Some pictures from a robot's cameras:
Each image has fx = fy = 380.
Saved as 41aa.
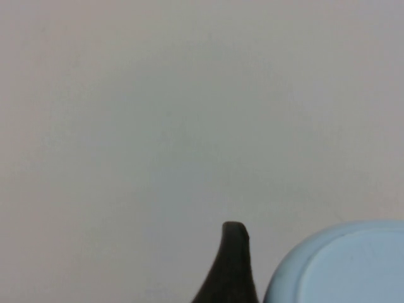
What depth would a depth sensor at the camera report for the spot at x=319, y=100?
The spot at x=319, y=100 appears at a camera distance of 35.7 centimeters.
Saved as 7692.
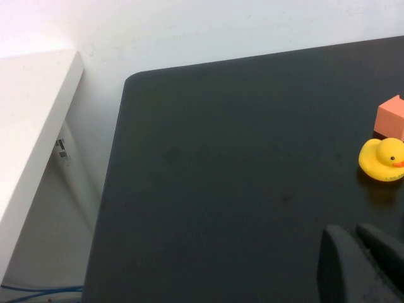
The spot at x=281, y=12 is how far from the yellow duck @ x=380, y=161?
Between the yellow duck @ x=380, y=161 and the spot at x=281, y=12, the distance is 34.7 centimeters.
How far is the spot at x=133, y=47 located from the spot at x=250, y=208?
The actual distance between the spot at x=133, y=47 and the spot at x=250, y=208 is close to 39.9 centimeters.
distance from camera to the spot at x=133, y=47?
The depth at the spot at x=133, y=47 is 67.8 centimeters.
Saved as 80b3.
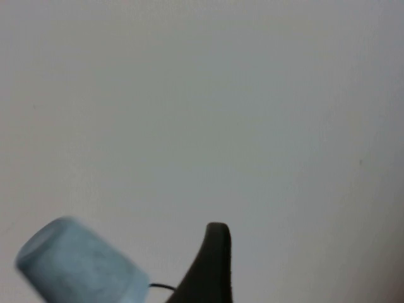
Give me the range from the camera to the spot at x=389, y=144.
The spot at x=389, y=144 sits 62.8 centimeters from the camera.
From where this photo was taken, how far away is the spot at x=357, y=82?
In camera coordinates, the spot at x=357, y=82 has a depth of 58.0 centimeters.
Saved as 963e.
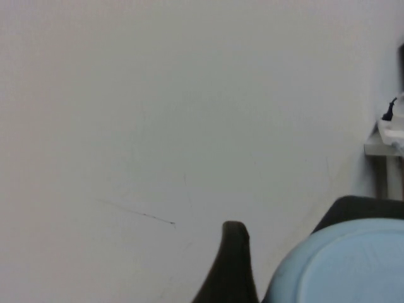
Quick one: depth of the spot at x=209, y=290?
Relative to the camera, the spot at x=209, y=290 sits at a depth of 7.7 centimeters.
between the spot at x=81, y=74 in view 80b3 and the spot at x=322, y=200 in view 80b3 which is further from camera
As for the spot at x=81, y=74 in view 80b3 and the spot at x=322, y=200 in view 80b3, the farther away is the spot at x=322, y=200 in view 80b3.
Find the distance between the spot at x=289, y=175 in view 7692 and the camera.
From where the picture was taken, the spot at x=289, y=175 in view 7692 is about 45.1 centimeters away.
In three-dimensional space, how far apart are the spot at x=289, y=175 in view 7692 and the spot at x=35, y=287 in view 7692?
The spot at x=289, y=175 in view 7692 and the spot at x=35, y=287 in view 7692 are 86.0 centimeters apart.
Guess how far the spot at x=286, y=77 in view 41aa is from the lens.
From the look of it, the spot at x=286, y=77 in view 41aa is 36.0 centimeters from the camera.
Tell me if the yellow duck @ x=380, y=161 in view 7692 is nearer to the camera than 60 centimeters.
yep
